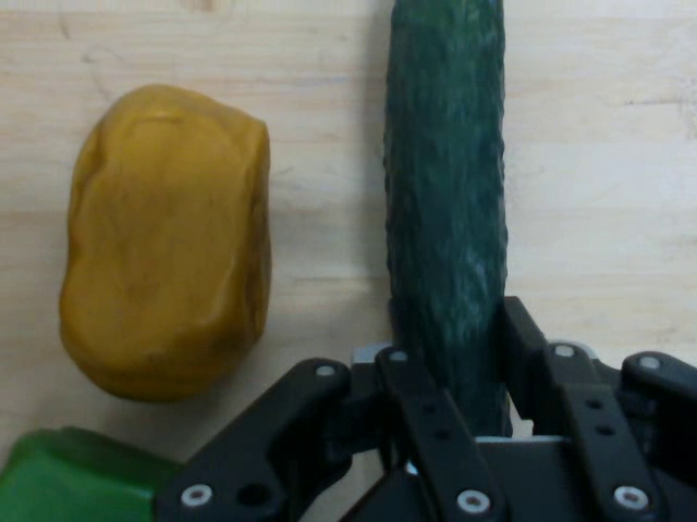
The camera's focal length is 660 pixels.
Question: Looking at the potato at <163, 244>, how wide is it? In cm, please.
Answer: 5.9

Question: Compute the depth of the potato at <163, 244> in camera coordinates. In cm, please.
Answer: 18.0

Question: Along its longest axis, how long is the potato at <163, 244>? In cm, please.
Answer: 9.2

